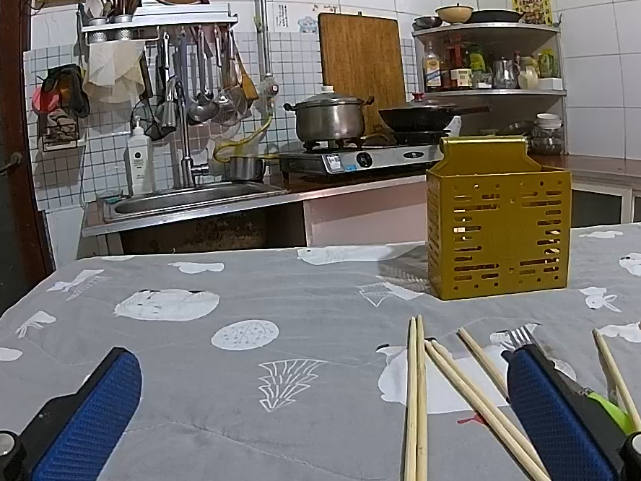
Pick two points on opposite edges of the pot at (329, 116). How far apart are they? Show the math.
Physical size ≈ 23.7 cm
Edge pixels: (296, 122), (363, 110)
Size in pixels = √((363 − 296)² + (122 − 110)²) = 68 px
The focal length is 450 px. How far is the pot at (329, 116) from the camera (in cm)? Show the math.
Depth = focal length × physical size / size in pixels = 450 × 23.7 / 68 = 156.8 cm
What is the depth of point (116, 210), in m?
1.23
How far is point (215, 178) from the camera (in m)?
1.64
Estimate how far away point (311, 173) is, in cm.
144.3
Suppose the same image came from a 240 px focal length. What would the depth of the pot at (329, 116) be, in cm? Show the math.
Depth = focal length × physical size / size in pixels = 240 × 23.7 / 68 = 83.6 cm
